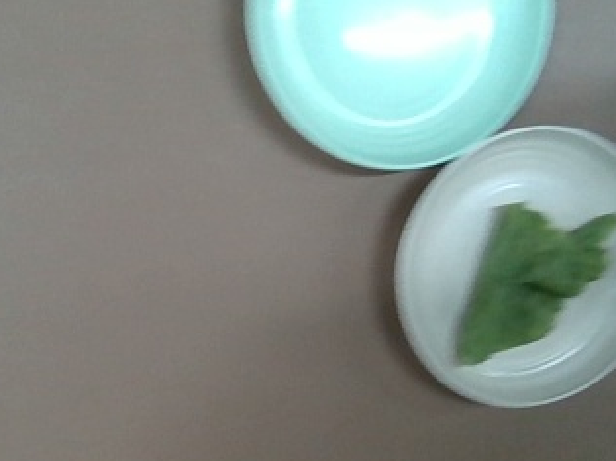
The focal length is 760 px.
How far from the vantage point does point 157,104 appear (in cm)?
50.1

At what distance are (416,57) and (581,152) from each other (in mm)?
134

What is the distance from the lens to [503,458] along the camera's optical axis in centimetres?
58.6

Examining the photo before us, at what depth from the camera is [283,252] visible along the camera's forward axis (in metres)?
0.530

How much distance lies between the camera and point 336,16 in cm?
51.9

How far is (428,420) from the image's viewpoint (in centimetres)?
56.9

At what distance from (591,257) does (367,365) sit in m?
0.176

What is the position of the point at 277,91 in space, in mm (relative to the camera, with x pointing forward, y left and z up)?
(496, 21, 88)

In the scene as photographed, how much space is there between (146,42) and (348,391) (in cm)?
27.9

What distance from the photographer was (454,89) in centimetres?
54.3

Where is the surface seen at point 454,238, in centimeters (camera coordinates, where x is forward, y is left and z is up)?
(55.4, -10.2, -0.7)

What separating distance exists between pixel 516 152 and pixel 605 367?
172 millimetres

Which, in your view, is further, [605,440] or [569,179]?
[605,440]

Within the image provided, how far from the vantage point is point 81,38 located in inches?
19.13

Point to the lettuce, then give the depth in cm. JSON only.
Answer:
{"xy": [530, 279], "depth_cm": 55.2}

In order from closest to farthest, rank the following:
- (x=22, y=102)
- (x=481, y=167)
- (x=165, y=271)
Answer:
(x=22, y=102) → (x=165, y=271) → (x=481, y=167)

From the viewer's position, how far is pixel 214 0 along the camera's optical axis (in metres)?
0.504

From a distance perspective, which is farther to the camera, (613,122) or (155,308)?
(613,122)
